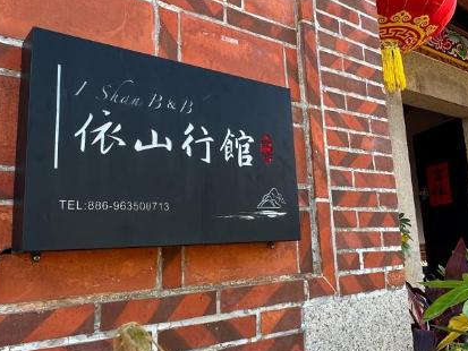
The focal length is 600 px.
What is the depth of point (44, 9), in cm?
156.5
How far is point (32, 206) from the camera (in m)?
1.420
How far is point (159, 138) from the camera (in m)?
1.603
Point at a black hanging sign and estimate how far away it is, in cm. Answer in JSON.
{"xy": [146, 152], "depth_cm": 158.2}
